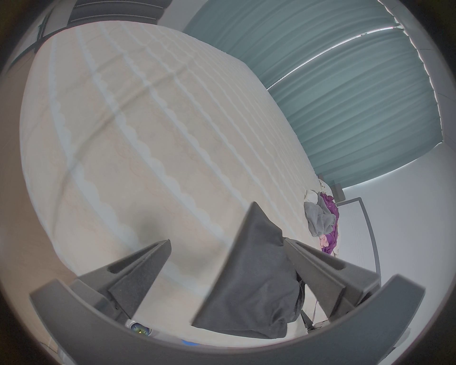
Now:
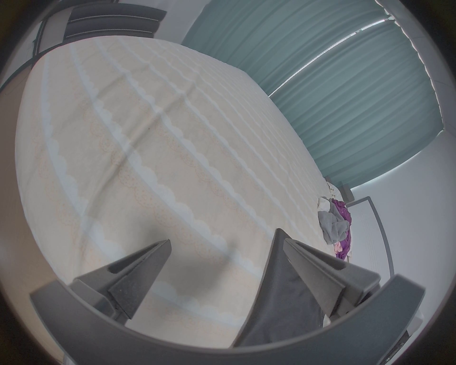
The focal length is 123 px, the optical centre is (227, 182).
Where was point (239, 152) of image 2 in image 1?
[221, 128]
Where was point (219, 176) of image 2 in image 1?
[196, 144]
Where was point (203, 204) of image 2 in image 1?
[176, 163]
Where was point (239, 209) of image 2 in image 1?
[213, 175]
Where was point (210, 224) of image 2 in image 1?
[179, 182]
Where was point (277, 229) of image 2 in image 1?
[253, 204]
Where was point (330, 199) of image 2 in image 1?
[318, 193]
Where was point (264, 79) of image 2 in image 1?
[264, 72]
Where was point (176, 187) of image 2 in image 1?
[152, 145]
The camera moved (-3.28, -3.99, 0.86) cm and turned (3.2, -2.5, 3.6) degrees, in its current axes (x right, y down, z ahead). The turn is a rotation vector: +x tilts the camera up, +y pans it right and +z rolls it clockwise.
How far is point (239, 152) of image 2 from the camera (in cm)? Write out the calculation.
Match in image 1: (221, 128)
Lens distortion: small
With the camera's turn undone = (221, 128) rotated by (-3.2, 2.5, -3.6) degrees = (223, 136)
Parallax in x = 223 − 239 = -16 px
Pixels from centre = 223 − 227 = -4 px
Depth = (focal length × move right − pixels from centre × move ahead) ÷ parallax = (123 × (-3.28) − (-4) × 0.86) ÷ (-16) = (-403.44 − (-3.44)) ÷ (-16) = -400 ÷ (-16) = 25.0 cm
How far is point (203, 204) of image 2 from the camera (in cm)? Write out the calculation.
Match in image 1: (176, 163)
Lens distortion: small
With the camera's turn undone = (176, 163) rotated by (-3.2, 2.5, -3.6) degrees = (182, 173)
Parallax in y = 173 − 204 = -31 px
Pixels from centre = 173 − 182 = -9 px
Depth = (focal length × move down − pixels from centre × move ahead) ÷ parallax = (123 × (-3.99) − (-9) × 0.86) ÷ (-31) = (-490.77 − (-7.74)) ÷ (-31) = -483.03 ÷ (-31) = 15.6 cm
